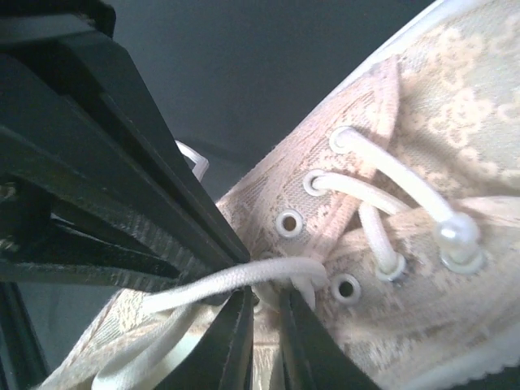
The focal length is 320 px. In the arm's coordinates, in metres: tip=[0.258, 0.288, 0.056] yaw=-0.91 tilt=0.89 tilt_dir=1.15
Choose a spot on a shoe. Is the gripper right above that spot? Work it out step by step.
Shoe: at (418, 302)
Where the gripper would land: (265, 306)
Gap right in the picture: about 0.041 m
Gap up in the picture: about 0.002 m
Picture right, in the arm's axes = (cos(yaw), sin(yaw)) = (cos(-0.91), sin(-0.91)) = (0.614, -0.790)
Picture up, in the arm's axes = (-sin(yaw), cos(yaw)) = (0.790, 0.614)
Move = gap right * picture right + gap up * picture up = 0.041 * (0.614, -0.790) + 0.002 * (0.790, 0.614) = (0.027, -0.031) m
New position = tip + move = (0.258, 0.288) + (0.027, -0.031) = (0.285, 0.257) m
Distance to move = sqrt(0.027^2 + (-0.031)^2) = 0.041 m
Lined up (within 0.02 m)? 0.041 >= 0.02, so no
